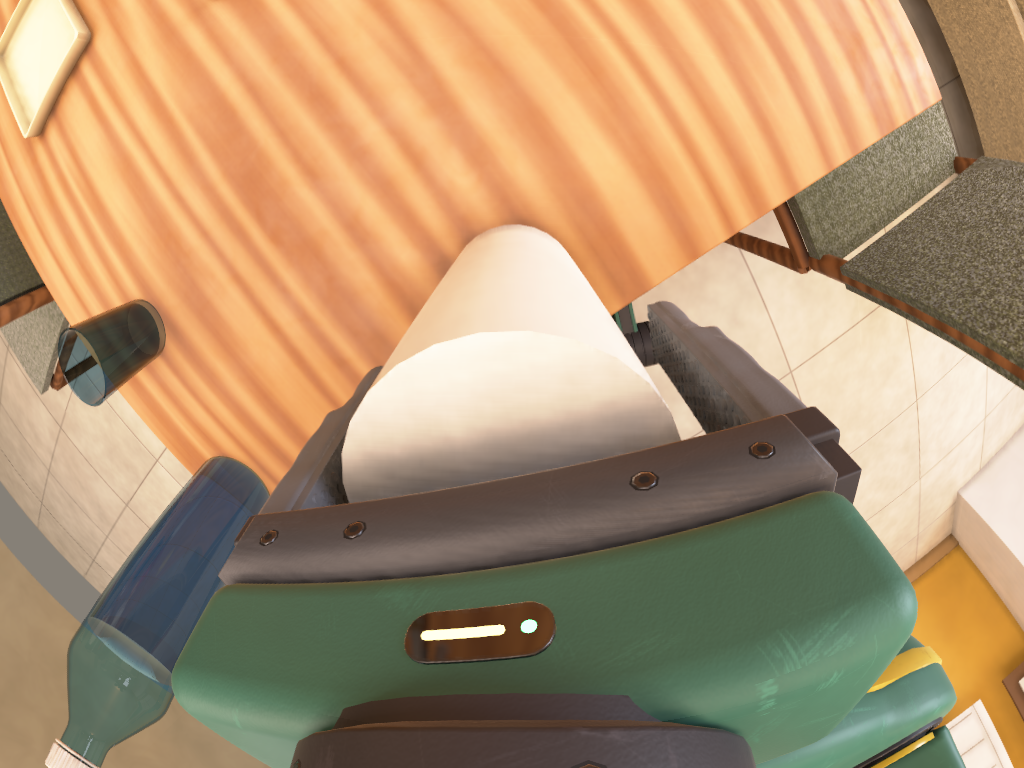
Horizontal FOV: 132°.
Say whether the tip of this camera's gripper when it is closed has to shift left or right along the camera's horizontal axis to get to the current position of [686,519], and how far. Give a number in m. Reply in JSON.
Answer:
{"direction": "right", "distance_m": 0.021}

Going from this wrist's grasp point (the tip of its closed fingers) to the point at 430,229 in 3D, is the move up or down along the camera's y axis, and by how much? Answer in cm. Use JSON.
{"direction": "up", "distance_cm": 9.6}

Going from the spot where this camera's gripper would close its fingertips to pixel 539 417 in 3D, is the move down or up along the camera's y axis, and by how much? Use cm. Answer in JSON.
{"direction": "down", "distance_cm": 1.8}

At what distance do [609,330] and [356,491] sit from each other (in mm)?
81

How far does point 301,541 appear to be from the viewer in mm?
73

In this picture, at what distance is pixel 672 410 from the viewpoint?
120.1 cm

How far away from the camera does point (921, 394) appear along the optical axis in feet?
3.857

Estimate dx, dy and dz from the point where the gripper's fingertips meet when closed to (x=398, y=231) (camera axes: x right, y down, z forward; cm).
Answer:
(-8.3, -9.6, 10.5)

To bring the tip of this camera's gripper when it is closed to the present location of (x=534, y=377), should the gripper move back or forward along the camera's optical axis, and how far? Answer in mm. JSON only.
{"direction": "back", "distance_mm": 89}

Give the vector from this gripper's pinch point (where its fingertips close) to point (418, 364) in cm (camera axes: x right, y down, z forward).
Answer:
(-2.4, 0.6, -9.1)

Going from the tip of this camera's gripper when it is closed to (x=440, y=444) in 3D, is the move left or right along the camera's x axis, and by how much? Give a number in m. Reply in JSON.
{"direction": "left", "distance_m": 0.021}

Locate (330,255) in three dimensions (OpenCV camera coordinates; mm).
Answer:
(-132, -94, 297)

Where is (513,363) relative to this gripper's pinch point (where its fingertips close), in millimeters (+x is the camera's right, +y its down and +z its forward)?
(-4, 6, -91)

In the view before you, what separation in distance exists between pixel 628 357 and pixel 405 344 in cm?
5.6

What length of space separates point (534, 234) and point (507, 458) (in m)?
0.180

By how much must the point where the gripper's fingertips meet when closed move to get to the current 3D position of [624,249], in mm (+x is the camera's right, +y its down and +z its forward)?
(75, -84, 110)

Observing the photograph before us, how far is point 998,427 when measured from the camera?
1.258m

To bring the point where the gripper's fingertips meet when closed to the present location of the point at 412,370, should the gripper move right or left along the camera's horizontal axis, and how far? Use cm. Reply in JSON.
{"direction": "left", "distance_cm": 2.6}

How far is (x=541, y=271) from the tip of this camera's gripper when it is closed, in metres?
0.045

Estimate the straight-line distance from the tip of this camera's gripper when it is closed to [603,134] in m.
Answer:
0.182
